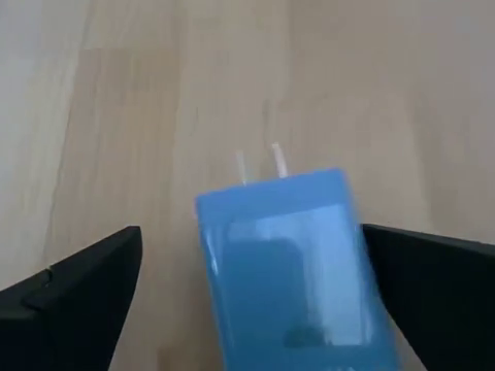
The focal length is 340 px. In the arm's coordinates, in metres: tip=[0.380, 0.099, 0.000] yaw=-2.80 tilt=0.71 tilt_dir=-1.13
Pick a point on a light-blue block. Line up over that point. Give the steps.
Light-blue block: at (290, 262)
Where the gripper would land: (254, 240)
Error right in the picture: about 0.010 m
Error up in the picture: about -0.009 m
Picture right, in the arm's axes = (cos(yaw), sin(yaw)) = (cos(-2.80), sin(-2.80)) = (-0.942, -0.335)
Picture up, in the arm's axes = (-sin(yaw), cos(yaw)) = (0.335, -0.942)
Move = error right * picture right + error up * picture up = 0.010 * (-0.942, -0.335) + (-0.009) * (0.335, -0.942) = (-0.012, 0.005) m
Goal = tip + move = (0.380, 0.099) + (-0.012, 0.005) = (0.368, 0.104) m
Length of the move = sqrt((-0.012)^2 + 0.005^2) = 0.013 m
Lined up before the move (within 0.02 m)? 0.013 < 0.02, so yes
